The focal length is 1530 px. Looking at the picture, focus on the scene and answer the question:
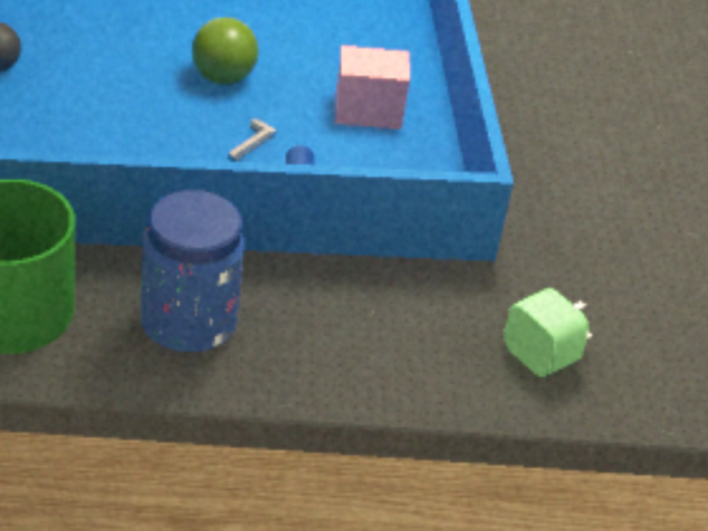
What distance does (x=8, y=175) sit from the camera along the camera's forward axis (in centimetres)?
107.4

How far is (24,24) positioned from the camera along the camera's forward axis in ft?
4.339

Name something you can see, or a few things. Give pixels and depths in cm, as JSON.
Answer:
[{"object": "block", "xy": [372, 87], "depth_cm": 124.1}, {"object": "ball", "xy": [226, 51], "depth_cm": 124.8}, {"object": "jar", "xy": [190, 271], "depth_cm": 99.6}, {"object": "mug", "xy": [1, 289], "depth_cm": 98.9}]

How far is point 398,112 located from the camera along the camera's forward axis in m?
1.257

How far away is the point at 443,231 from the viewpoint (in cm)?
113.8

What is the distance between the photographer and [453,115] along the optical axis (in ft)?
4.230

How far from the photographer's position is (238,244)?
101.3 cm

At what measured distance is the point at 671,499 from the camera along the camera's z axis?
2.176 metres

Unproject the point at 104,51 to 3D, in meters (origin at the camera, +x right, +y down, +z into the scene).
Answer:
(-0.215, -0.184, 1.304)

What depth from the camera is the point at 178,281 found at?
1.001 meters
